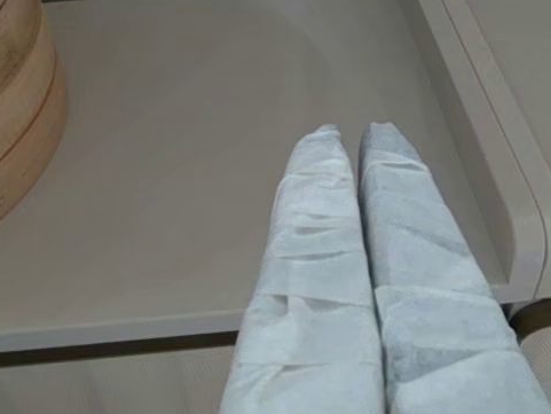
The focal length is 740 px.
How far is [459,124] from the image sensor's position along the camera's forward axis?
329 millimetres

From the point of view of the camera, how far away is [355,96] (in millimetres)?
368

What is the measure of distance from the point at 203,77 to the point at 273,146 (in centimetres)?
6.5

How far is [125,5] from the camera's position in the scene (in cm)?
43.4

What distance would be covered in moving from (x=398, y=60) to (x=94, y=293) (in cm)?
19.4

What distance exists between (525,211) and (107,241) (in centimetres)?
17.6

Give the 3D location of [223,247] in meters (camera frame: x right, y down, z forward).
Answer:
(-0.022, 0.017, 0.319)

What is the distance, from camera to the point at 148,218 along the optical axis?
33.3cm

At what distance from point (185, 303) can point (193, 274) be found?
1.5 centimetres

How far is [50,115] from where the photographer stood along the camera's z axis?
1.161ft

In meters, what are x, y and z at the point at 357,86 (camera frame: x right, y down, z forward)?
(0.042, -0.062, 0.373)

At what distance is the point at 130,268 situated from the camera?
0.316m

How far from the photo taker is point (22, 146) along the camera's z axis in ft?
1.096

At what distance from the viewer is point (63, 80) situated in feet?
1.244

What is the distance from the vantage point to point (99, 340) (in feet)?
0.974

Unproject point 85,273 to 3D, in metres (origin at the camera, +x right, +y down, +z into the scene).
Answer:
(-0.081, 0.028, 0.316)

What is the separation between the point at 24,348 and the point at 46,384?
2.4cm

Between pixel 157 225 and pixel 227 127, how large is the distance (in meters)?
0.065
